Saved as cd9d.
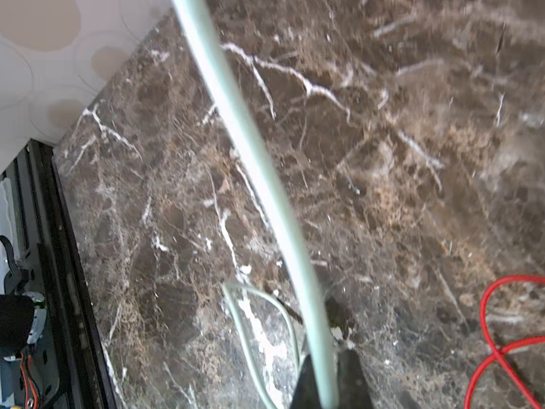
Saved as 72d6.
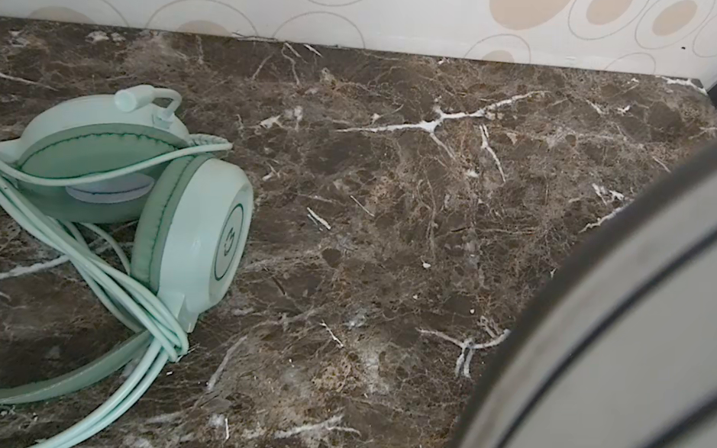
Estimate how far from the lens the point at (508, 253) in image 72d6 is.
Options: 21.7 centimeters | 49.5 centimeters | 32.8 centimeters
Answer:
49.5 centimeters
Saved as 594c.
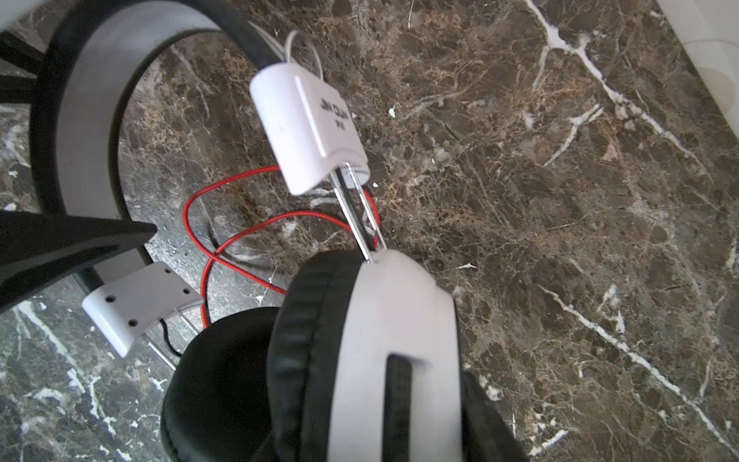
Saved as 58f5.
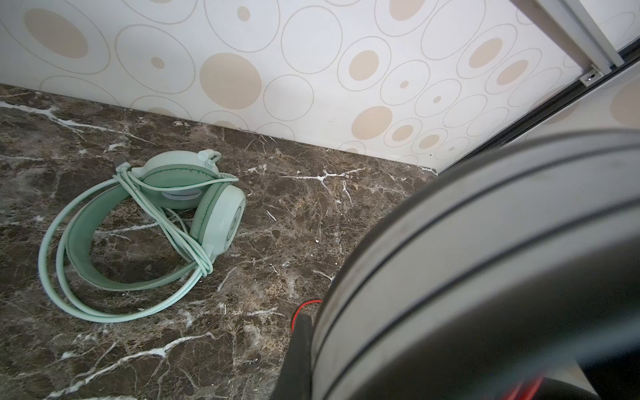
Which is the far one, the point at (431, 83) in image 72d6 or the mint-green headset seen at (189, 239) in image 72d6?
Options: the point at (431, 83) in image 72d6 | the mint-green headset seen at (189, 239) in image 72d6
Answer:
the point at (431, 83) in image 72d6
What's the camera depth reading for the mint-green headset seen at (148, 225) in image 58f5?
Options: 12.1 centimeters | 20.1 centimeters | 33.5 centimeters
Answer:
33.5 centimeters
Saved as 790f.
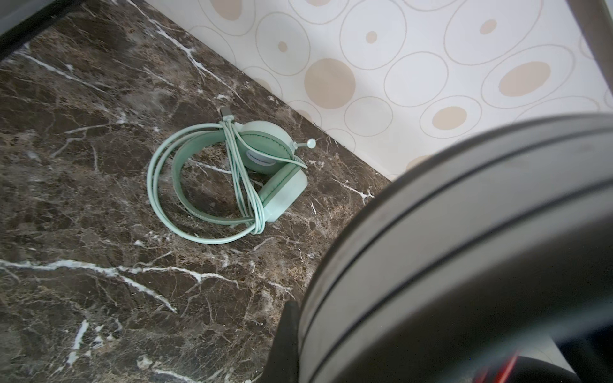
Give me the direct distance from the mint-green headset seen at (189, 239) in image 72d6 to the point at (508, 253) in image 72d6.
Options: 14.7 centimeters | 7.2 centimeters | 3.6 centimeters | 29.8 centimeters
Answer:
29.8 centimeters
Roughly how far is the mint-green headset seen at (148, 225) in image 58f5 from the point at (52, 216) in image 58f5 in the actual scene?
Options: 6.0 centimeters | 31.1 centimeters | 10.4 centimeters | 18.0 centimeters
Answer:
10.4 centimeters
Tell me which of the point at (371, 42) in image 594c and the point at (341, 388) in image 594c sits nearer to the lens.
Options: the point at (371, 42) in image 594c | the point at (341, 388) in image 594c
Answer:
the point at (341, 388) in image 594c
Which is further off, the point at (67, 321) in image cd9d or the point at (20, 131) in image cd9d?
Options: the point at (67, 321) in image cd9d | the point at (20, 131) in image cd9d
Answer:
the point at (20, 131) in image cd9d
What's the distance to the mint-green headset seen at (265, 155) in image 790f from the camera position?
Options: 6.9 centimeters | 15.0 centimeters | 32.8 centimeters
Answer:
32.8 centimeters
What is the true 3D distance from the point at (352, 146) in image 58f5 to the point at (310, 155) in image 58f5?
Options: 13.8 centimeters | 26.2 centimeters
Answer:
13.8 centimeters
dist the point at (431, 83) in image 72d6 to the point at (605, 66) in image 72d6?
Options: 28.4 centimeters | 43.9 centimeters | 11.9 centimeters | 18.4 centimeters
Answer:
28.4 centimeters
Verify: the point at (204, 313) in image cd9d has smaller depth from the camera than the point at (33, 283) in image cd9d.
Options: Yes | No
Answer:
Yes
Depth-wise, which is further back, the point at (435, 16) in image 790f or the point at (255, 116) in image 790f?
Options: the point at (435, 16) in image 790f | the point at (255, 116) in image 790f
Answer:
the point at (255, 116) in image 790f
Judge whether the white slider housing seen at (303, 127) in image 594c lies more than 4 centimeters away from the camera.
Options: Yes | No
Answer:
Yes
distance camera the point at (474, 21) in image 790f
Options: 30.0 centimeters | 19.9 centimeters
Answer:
30.0 centimeters
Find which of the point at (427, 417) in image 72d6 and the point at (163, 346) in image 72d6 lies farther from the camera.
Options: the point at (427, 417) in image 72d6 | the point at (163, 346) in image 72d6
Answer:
the point at (427, 417) in image 72d6
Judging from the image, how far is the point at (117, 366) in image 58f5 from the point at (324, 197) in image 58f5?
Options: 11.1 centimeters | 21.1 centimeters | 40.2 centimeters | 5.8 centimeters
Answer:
40.2 centimeters
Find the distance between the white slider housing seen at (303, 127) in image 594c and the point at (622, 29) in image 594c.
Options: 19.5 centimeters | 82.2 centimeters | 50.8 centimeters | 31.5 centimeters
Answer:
31.5 centimeters
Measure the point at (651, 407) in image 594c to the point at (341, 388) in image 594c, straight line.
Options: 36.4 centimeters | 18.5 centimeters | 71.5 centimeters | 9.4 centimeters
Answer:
36.4 centimeters
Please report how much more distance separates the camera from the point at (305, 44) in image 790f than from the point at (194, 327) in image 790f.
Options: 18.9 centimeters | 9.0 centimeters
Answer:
9.0 centimeters
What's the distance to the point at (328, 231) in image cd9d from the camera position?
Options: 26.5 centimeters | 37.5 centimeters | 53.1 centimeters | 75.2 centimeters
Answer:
26.5 centimeters
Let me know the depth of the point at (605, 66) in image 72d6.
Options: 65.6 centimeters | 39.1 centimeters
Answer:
65.6 centimeters
